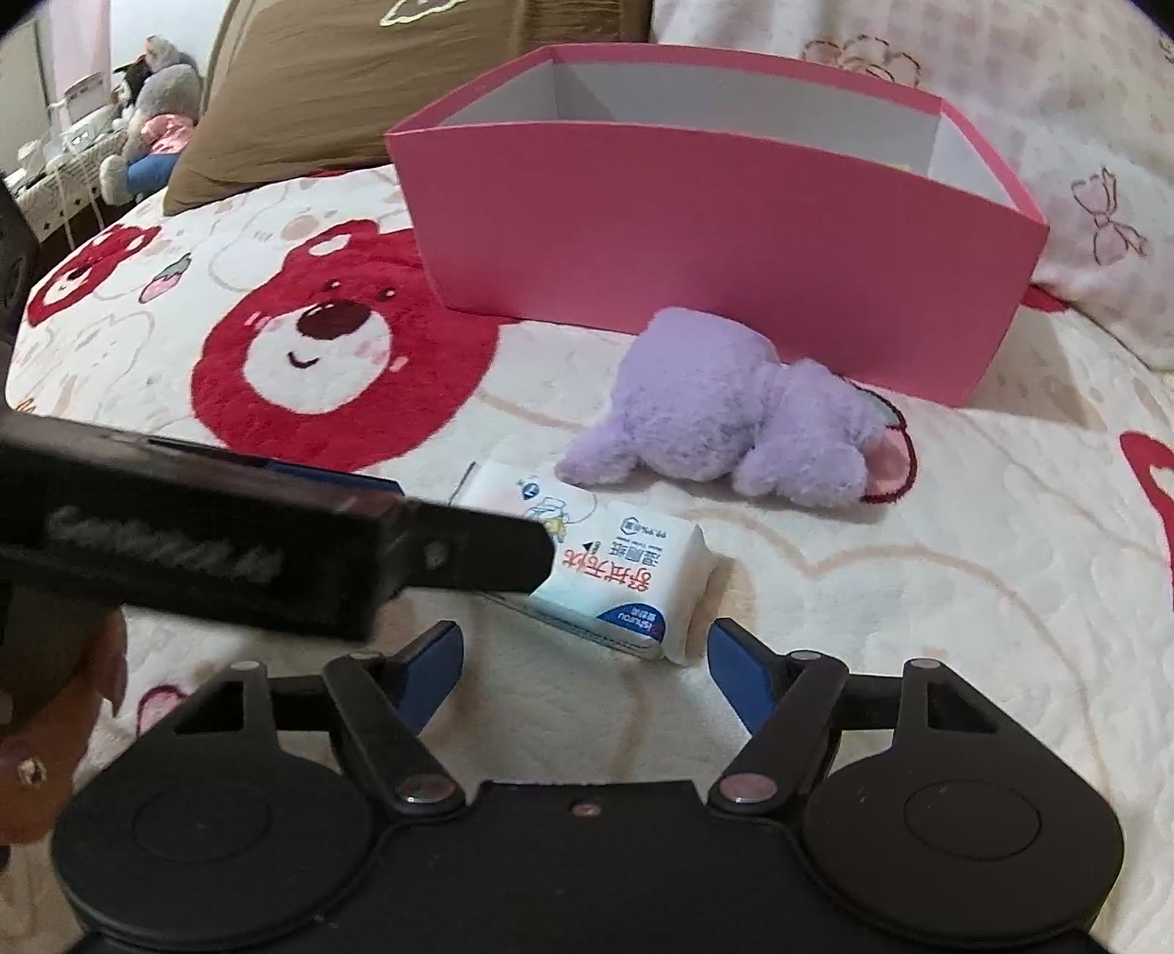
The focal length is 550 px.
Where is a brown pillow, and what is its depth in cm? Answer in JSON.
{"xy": [367, 80], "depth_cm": 38.9}
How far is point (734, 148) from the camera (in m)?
0.162
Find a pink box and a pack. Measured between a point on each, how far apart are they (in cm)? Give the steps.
Pink box: pixel (698, 241), depth ≈ 20.2 cm
Pack: pixel (632, 580), depth ≈ 15.8 cm
Gap in the image plane ≈ 13.4 cm
Depth gap = 20.2 − 15.8 = 4.4 cm
Total distance = √(gap in the image plane² + depth gap²) = √(13.4² + 4.4²) = 14.1 cm
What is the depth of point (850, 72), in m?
0.240
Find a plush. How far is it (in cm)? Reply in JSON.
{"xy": [734, 419], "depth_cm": 18.1}
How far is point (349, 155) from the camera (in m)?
0.431
